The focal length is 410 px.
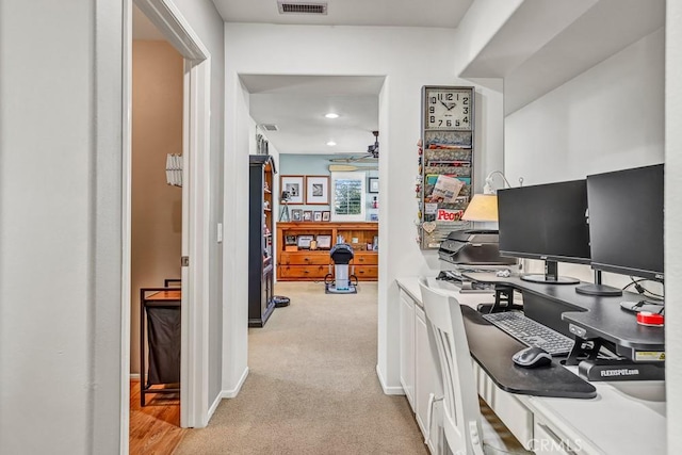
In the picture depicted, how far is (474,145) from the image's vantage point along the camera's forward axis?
9.35 ft

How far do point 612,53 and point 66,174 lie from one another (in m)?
2.52

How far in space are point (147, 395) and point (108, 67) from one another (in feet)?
7.56

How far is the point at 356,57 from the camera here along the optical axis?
9.34ft

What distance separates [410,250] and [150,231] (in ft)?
6.43

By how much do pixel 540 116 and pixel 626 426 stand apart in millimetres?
2401

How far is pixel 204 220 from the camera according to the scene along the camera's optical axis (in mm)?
2363

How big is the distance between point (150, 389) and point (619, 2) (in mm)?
3457

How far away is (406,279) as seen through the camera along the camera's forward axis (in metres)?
2.77

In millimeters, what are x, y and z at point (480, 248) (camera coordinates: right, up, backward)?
(839, -129, -2469)

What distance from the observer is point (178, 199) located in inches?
123

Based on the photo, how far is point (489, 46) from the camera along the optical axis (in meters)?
2.33

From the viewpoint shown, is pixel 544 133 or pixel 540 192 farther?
pixel 544 133

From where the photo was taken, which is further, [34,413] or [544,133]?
[544,133]

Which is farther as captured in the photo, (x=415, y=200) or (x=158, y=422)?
(x=415, y=200)

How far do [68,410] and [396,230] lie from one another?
6.91 ft

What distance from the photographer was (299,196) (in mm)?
8195

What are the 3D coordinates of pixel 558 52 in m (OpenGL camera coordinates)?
(1.23, 0.99, -2.31)

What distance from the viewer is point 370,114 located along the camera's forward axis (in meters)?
5.26

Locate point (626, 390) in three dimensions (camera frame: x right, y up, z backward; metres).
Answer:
(0.71, -0.41, -1.02)

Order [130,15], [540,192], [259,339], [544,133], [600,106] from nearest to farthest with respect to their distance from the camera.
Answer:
[130,15] → [540,192] → [600,106] → [544,133] → [259,339]

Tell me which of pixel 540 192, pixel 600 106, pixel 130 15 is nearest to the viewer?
pixel 130 15

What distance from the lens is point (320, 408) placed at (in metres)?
2.59
